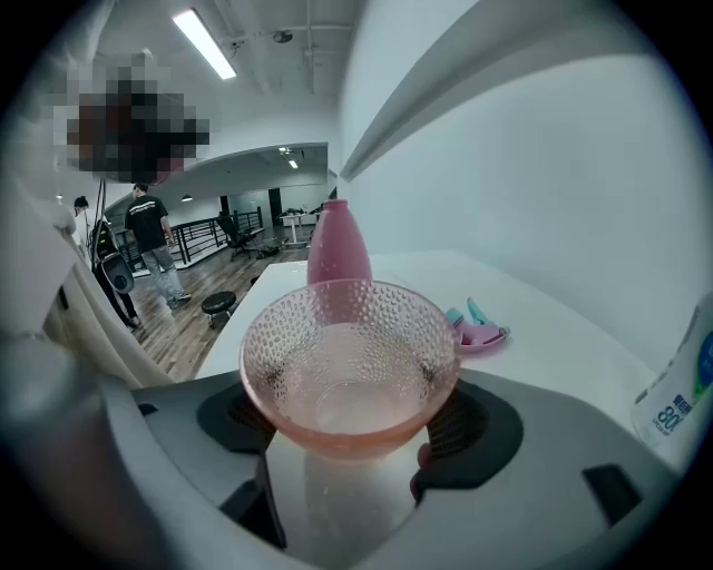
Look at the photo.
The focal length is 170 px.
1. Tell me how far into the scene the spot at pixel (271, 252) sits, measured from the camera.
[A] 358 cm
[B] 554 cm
A
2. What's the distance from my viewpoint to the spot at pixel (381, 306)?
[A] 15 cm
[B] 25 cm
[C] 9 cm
C
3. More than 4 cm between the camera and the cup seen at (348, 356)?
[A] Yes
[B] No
A
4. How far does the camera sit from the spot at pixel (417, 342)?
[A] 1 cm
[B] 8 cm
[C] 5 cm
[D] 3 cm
B
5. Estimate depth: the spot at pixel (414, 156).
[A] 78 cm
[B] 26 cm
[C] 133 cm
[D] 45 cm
A
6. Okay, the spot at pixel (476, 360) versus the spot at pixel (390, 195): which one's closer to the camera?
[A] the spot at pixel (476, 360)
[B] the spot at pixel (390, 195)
A
